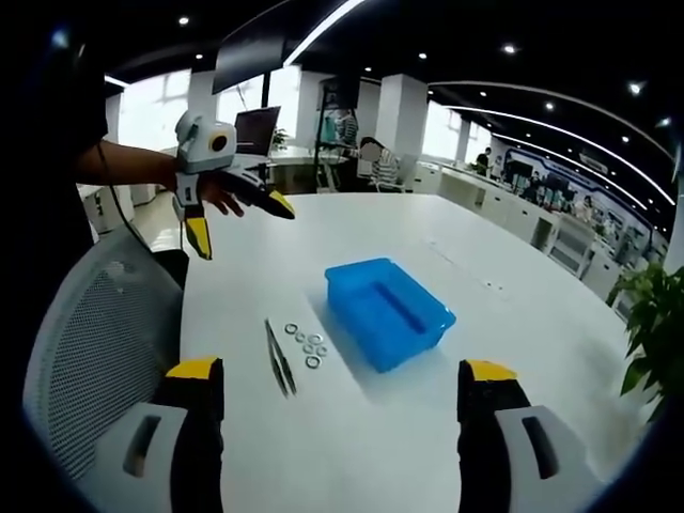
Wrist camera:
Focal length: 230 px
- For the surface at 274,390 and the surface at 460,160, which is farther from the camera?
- the surface at 460,160
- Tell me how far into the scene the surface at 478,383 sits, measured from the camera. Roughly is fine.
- 81 mm
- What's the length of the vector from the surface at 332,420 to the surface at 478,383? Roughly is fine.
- 170 mm
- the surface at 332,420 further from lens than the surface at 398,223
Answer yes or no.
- no
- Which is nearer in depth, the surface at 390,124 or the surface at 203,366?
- the surface at 203,366
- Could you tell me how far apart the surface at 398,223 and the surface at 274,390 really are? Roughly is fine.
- 597 mm
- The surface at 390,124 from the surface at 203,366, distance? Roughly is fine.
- 4530 mm
